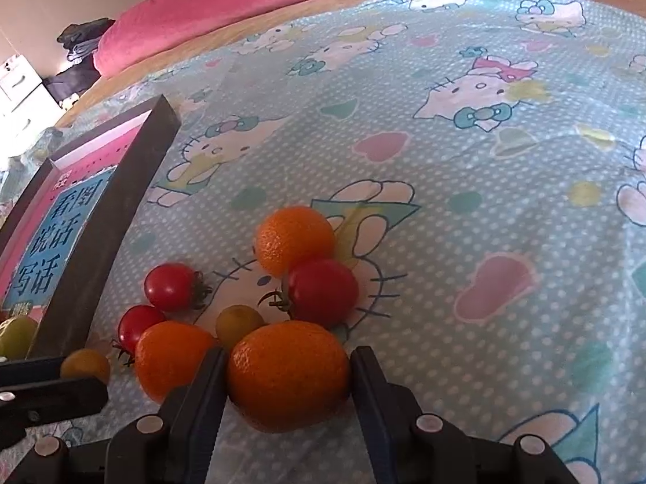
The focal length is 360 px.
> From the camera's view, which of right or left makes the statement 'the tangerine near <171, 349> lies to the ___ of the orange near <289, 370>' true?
Left.
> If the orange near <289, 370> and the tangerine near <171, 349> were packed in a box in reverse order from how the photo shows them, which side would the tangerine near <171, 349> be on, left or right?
Right.
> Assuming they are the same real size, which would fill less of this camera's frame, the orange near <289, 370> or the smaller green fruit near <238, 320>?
The smaller green fruit.
